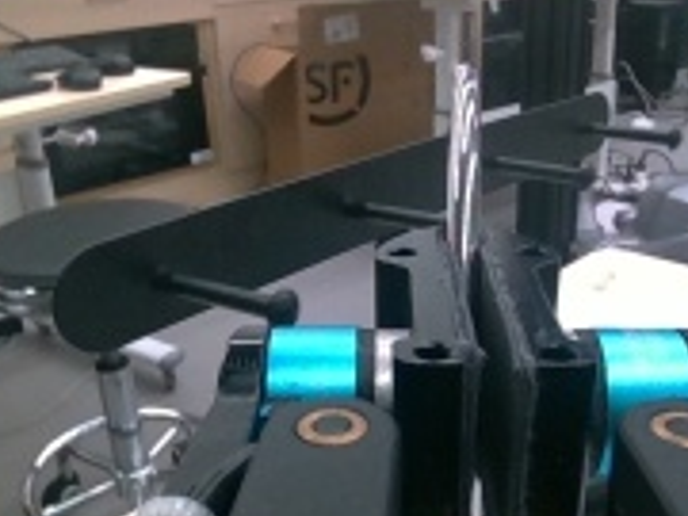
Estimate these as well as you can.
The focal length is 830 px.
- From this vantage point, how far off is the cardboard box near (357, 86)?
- 8 feet
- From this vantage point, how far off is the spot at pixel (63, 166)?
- 8 feet
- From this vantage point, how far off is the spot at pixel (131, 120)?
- 9 feet
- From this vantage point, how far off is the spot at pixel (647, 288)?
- 2 feet
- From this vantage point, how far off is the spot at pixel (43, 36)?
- 7 feet
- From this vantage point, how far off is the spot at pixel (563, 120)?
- 1 foot
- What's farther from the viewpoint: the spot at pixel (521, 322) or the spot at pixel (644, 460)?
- the spot at pixel (521, 322)
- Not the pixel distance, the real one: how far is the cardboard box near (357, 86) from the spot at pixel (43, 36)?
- 3 feet
